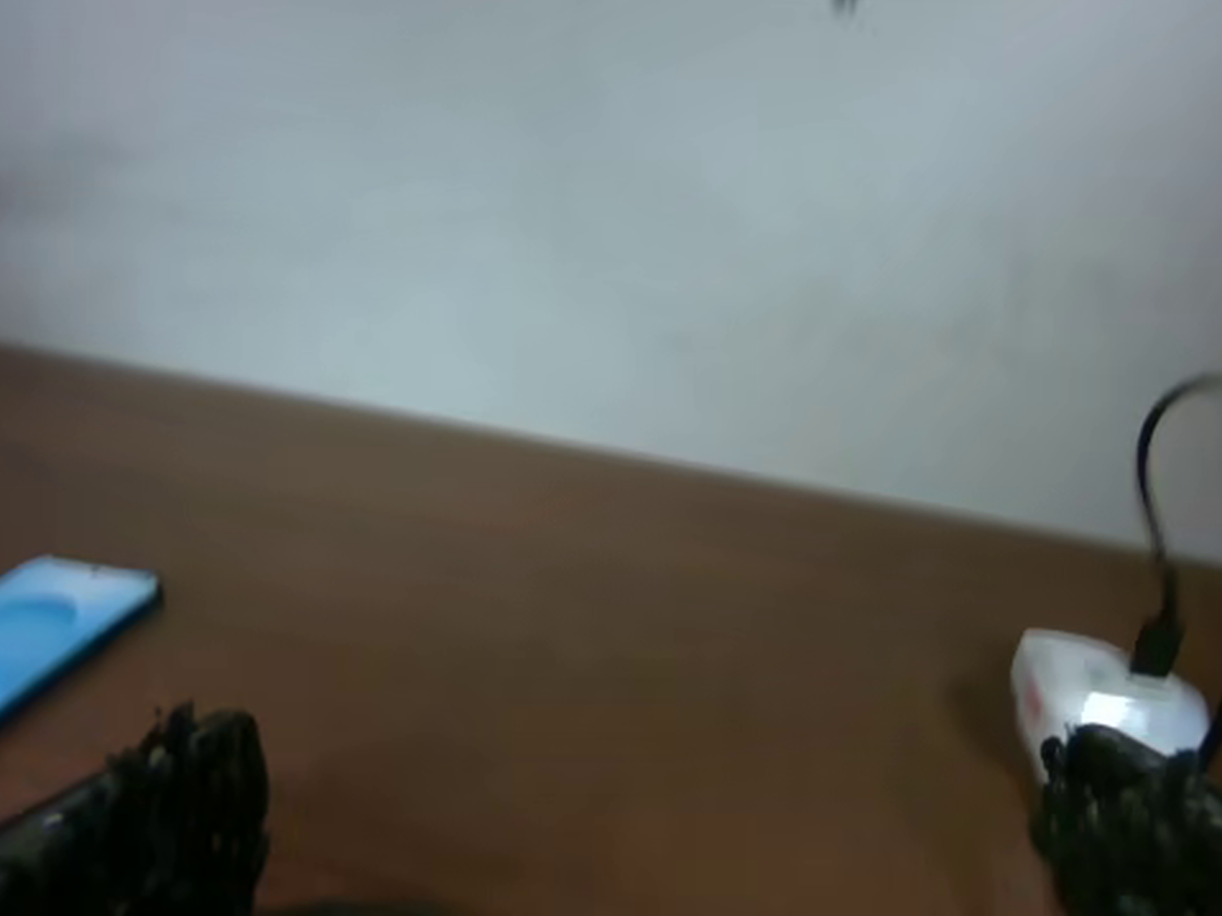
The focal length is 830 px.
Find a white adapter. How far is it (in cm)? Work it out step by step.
Location: (1075, 685)
Edge pixels: (1020, 709), (1174, 676)
Size in the image = √((1174 - 1020)² + (709 - 676)²) = 157 px
Real size ≈ 6.6 cm
Distance = focal length × real size / size in the image = 830 × 6.6 / 157 = 34.9 cm
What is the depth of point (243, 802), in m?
0.091
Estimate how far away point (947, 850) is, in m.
0.335
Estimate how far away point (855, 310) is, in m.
0.583
